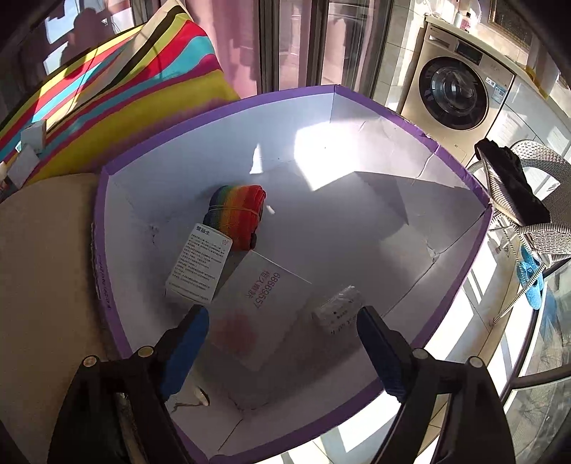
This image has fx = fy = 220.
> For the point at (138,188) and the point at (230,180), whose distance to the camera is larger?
the point at (230,180)
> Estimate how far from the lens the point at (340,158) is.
approx. 29.6 centimetres
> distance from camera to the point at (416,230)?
approx. 24.4 centimetres
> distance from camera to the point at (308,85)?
approx. 86.0 centimetres
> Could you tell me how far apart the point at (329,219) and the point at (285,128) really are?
approx. 12.6 centimetres
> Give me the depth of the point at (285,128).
approx. 24.3 centimetres
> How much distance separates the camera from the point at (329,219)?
approx. 25.0 centimetres
